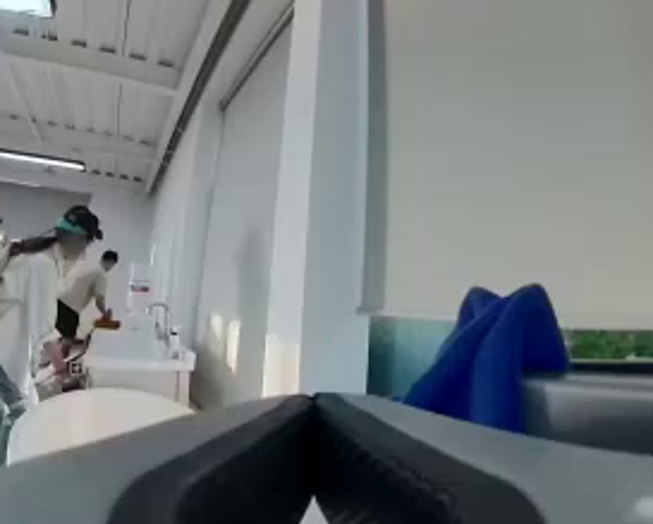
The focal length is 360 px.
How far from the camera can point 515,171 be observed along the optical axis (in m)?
0.618

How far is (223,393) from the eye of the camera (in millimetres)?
1831

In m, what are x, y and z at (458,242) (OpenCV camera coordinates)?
(0.270, -0.037, 0.718)

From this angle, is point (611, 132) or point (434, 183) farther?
point (434, 183)

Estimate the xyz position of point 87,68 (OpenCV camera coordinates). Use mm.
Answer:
(-1921, -1523, 2309)

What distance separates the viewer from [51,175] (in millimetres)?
3669

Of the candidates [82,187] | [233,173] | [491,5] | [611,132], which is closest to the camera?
[611,132]

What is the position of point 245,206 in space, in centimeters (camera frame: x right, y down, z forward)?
(-45.6, -30.6, 197.0)

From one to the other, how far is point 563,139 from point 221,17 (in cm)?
215.2

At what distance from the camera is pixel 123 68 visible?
96.55 inches

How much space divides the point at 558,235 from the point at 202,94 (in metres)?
2.948

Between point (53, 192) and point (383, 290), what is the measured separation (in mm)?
4617

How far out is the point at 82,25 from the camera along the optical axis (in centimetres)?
202.8

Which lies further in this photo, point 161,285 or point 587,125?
point 161,285

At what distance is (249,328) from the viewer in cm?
167.1

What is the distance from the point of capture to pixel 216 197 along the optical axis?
254.7 cm

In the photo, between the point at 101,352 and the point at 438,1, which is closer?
the point at 438,1

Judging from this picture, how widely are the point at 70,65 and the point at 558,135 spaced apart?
3.248m

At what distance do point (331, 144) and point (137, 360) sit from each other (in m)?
1.383

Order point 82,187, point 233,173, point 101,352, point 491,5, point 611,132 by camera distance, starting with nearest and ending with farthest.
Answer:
point 611,132, point 491,5, point 101,352, point 233,173, point 82,187

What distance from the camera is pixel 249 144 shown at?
2.062 metres

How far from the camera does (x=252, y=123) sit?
2.088m

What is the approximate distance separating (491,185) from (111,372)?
1.722 metres
